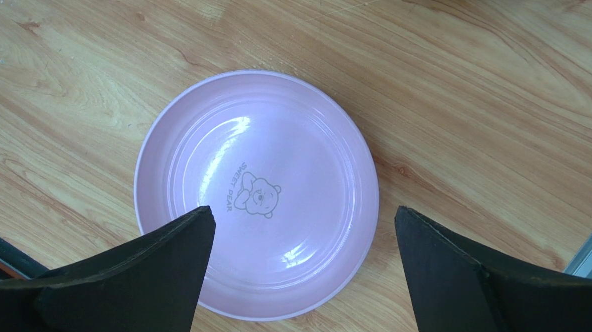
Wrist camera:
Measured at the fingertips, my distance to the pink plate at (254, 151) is 13.3 centimeters.
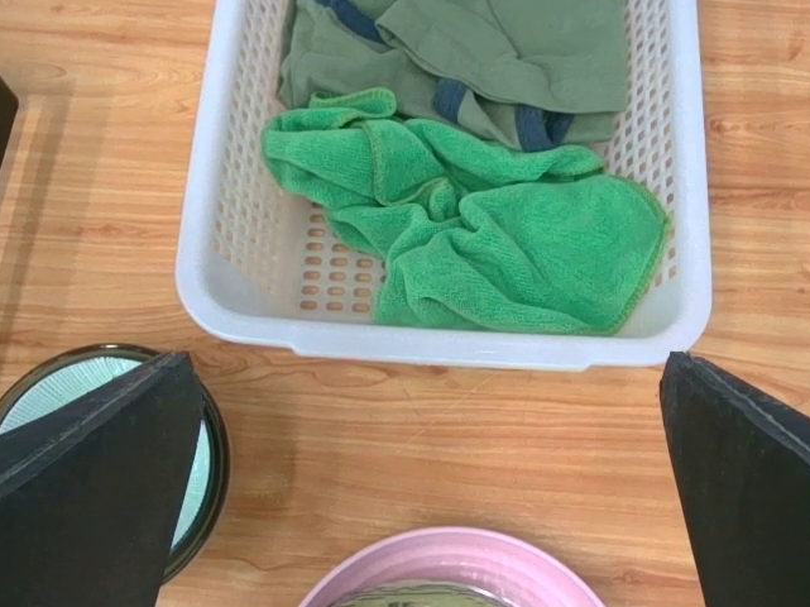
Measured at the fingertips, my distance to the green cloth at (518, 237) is 31.1 centimeters.
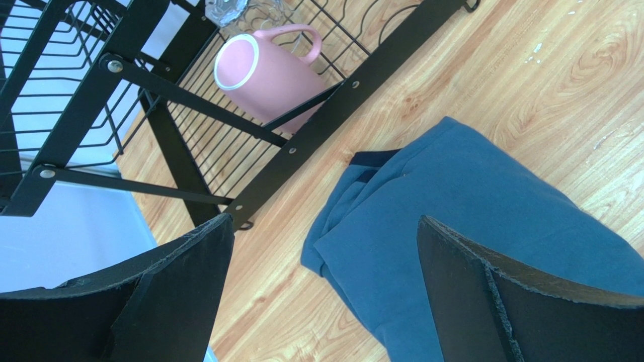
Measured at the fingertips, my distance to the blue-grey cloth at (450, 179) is 17.6 centimeters.
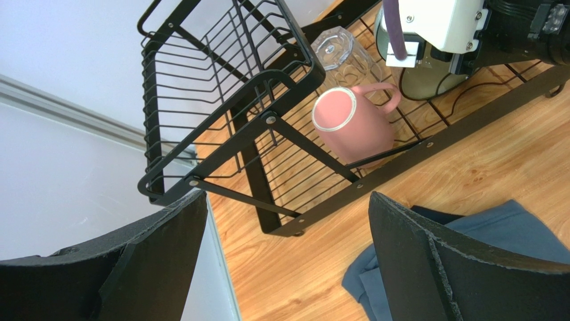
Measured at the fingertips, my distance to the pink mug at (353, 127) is 19.7 centimeters.
